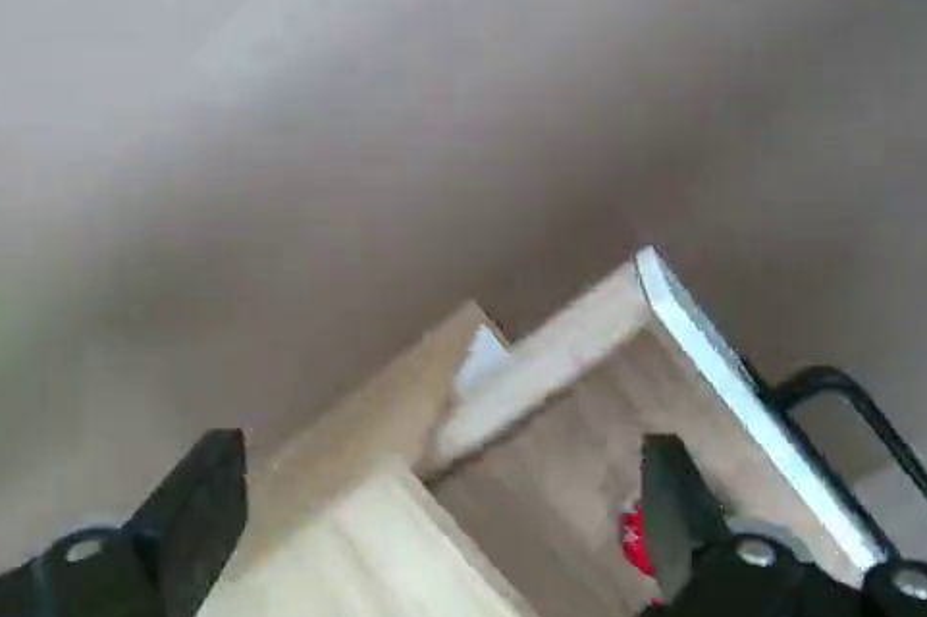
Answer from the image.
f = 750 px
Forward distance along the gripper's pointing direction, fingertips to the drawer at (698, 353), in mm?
126 mm more.

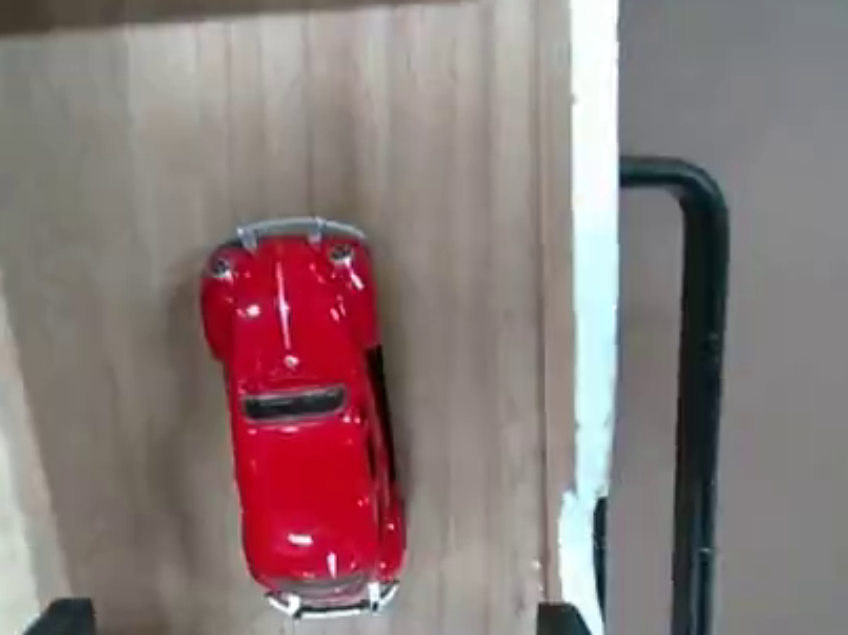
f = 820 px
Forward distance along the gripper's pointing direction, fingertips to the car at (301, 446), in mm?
53 mm more.

